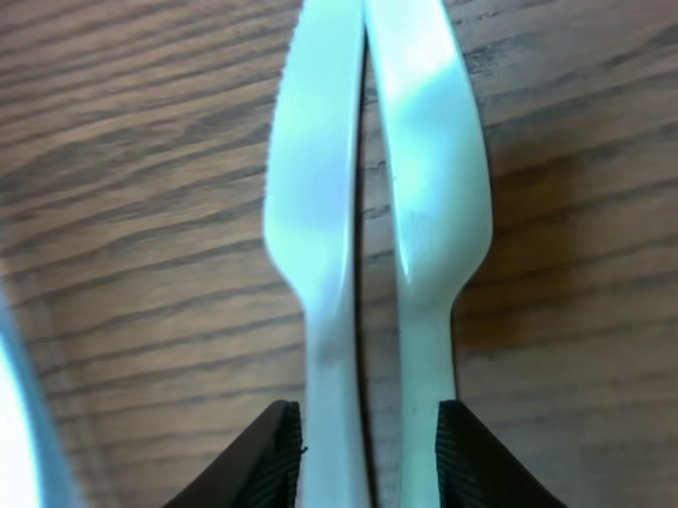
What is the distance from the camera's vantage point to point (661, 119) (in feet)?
0.299

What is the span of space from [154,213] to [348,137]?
0.056m

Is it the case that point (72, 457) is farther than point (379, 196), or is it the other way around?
point (72, 457)

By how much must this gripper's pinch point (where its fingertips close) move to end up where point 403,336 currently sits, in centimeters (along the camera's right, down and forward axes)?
(1.1, -1.4, 1.9)

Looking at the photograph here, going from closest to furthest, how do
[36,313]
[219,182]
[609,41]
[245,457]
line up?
[245,457]
[609,41]
[219,182]
[36,313]

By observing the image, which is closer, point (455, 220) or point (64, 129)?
point (455, 220)

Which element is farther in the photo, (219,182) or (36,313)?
(36,313)

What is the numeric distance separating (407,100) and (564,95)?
33 mm

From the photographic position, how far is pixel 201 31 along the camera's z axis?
110mm

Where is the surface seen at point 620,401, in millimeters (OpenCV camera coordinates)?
(67, 35, 105)

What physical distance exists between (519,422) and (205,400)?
0.278ft

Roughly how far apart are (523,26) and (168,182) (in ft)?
0.299

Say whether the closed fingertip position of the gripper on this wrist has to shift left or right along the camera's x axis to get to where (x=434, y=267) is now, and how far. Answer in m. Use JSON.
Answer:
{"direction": "right", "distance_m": 0.018}

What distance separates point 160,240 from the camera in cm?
12.4

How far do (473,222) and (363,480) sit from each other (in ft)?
0.245

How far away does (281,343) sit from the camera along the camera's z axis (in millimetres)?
122

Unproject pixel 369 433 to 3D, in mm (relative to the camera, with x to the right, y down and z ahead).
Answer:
(8, 48, 121)

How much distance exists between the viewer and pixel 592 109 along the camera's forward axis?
94mm

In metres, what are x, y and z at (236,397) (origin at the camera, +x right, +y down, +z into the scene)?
(-0.028, 0.040, 0.129)

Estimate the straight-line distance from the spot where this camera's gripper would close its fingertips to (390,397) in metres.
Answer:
0.025

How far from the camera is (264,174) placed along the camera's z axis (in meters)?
0.113

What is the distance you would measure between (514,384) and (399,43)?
8.4 cm

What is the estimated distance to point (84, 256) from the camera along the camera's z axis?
0.130m

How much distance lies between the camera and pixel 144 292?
12.8 cm

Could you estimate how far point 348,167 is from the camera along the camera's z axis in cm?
10.6

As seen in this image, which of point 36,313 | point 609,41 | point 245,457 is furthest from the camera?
point 36,313

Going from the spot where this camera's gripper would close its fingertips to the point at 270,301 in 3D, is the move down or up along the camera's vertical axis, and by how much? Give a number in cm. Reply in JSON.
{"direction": "up", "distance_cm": 2.2}
